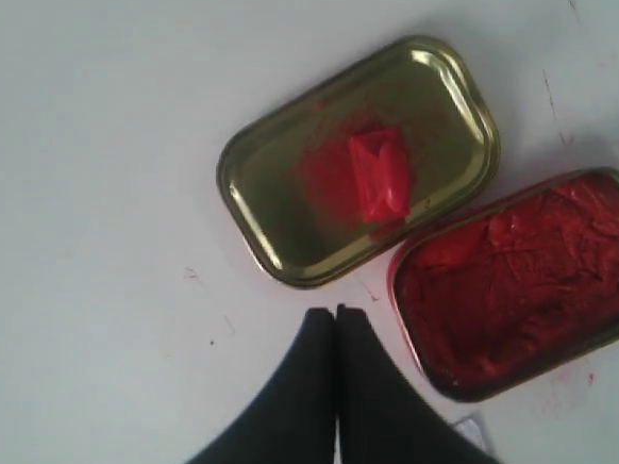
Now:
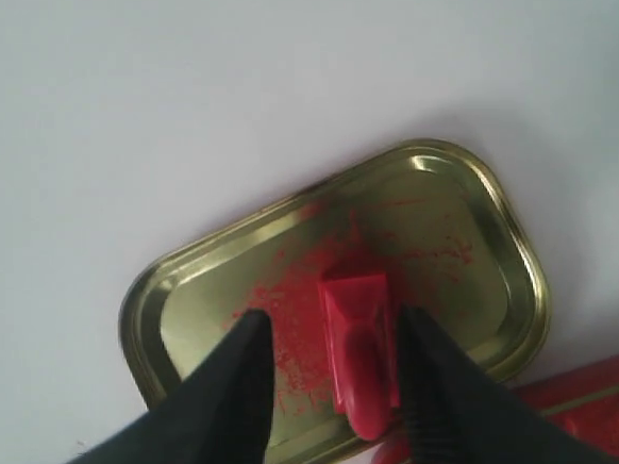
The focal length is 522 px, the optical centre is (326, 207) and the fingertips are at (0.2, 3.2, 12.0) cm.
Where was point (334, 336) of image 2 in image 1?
[365, 171]
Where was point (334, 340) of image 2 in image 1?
[365, 173]
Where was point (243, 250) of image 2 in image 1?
[295, 123]
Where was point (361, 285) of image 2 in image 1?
[381, 136]
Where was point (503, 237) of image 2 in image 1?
[468, 105]
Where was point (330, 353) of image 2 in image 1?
[362, 185]
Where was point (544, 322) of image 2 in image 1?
[496, 159]
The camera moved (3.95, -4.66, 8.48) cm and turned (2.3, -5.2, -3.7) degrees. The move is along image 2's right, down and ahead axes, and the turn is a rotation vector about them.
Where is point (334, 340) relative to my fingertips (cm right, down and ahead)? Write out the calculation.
In image 1: (365, 173)
Lens distortion: small
Without the rotation = (365, 173) rotated by (-2.3, 5.2, 3.7) degrees = (414, 198)
Shift in y = 198 - 340 = -142 px
Pixels from centre = 198 - 207 = -9 px
Depth = (focal length × move down - pixels from centre × move ahead) / shift = (522 × (-4.66) - (-9) × 8.48) / (-142) = (-2432.52 - (-76.32)) / (-142) = -2356.2 / (-142) = 16.6 cm
Right of the camera = (x - centre x) × depth / focal length = (334 - 326) × 16.6 / 522 = 0.3 cm
Down from the camera = (y - centre y) × depth / focal length = (340 - 207) × 16.6 / 522 = 4.2 cm
From the fingertips = (right, down, depth) - fingertips = (0.3, 4.2, 16.6) - (0.2, 3.2, 12.0) = (0.1, 1.0, 4.6) cm
Is that point where the fingertips would close? no
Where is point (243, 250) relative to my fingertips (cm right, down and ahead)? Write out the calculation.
In image 1: (295, 123)
Lens distortion: small
Without the rotation = (295, 123) rotated by (-2.3, 5.2, 3.7) degrees = (347, 144)
Shift in y = 144 - 250 = -106 px
Pixels from centre = 144 - 207 = -63 px
Depth = (focal length × move down - pixels from centre × move ahead) / shift = (522 × (-4.66) - (-63) × 8.48) / (-106) = (-2432.52 - (-534.24)) / (-106) = -1898.28 / (-106) = 17.9 cm
Right of the camera = (x - centre x) × depth / focal length = (243 - 326) × 17.9 / 522 = -2.8 cm
Down from the camera = (y - centre y) × depth / focal length = (250 - 207) × 17.9 / 522 = 1.5 cm
From the fingertips = (right, down, depth) - fingertips = (-2.8, 1.5, 17.9) - (0.2, 3.2, 12.0) = (-3.0, -1.7, 5.9) cm
Is that point where the fingertips would close? no
